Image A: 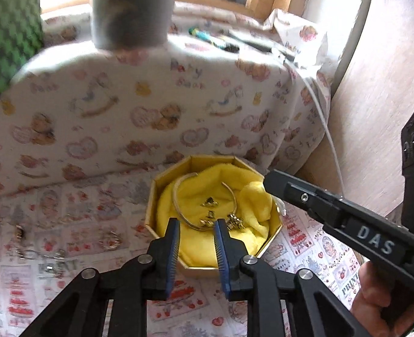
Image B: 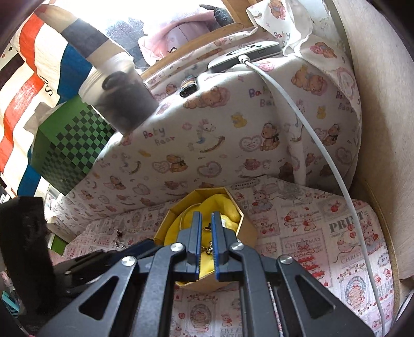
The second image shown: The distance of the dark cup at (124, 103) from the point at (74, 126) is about 137 millimeters.
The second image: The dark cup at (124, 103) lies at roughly 177 millimeters from the camera.
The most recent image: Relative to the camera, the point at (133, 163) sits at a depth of 227 millimeters.
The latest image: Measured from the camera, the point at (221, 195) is 180 millimeters away.
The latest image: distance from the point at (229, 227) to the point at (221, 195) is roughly 52 millimeters
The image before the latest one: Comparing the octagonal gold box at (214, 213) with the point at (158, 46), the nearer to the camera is the point at (158, 46).
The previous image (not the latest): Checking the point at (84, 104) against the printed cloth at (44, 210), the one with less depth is the point at (84, 104).
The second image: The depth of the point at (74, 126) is 209 millimeters.
